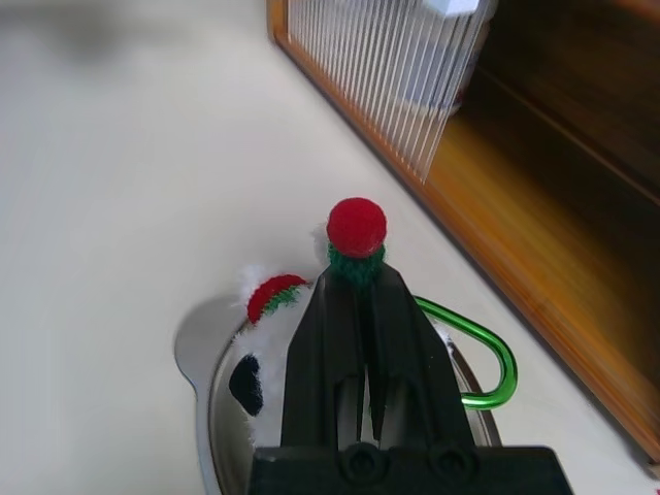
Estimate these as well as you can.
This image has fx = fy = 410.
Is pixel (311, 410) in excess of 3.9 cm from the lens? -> Yep
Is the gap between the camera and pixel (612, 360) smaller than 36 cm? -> Yep
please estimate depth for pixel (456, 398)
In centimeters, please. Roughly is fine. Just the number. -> 7
